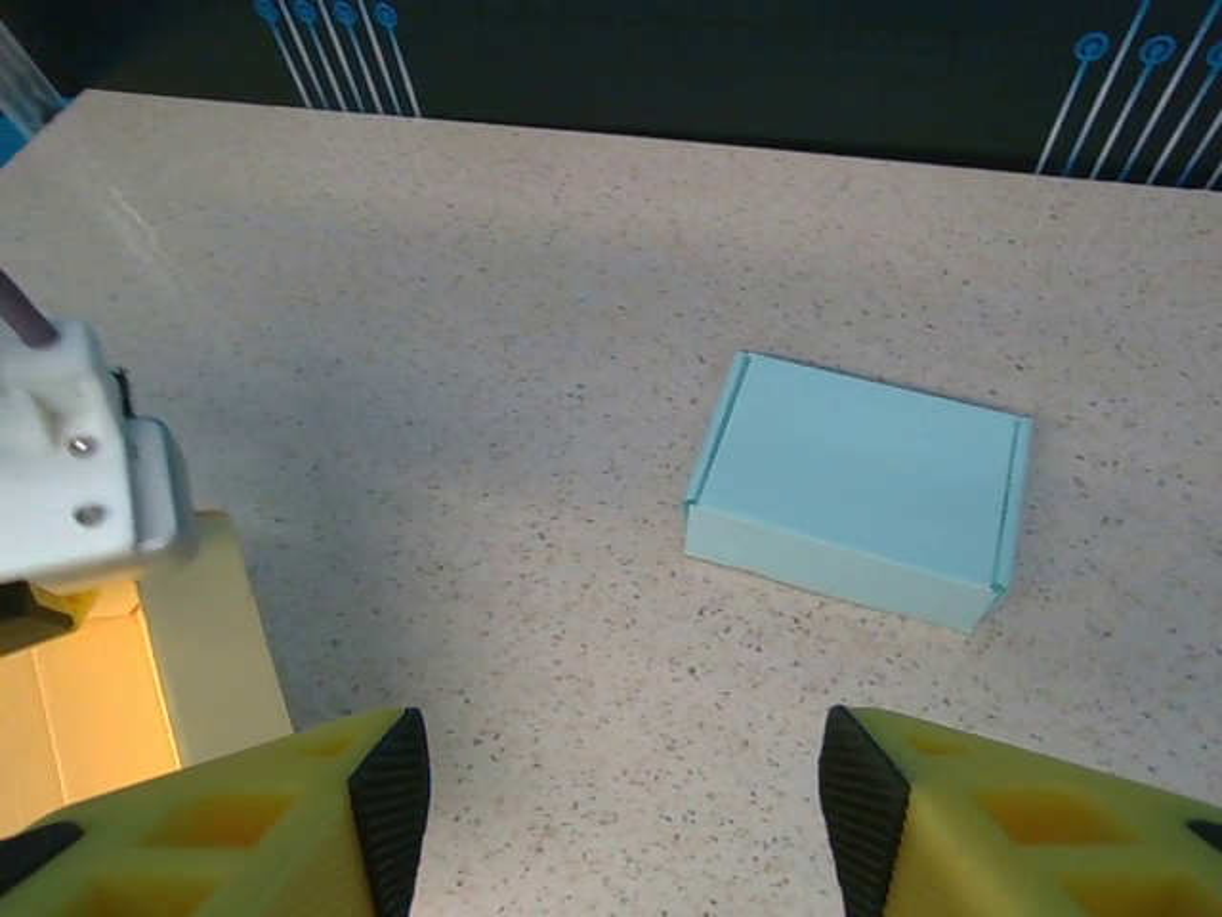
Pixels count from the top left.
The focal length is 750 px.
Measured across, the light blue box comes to 153 mm.
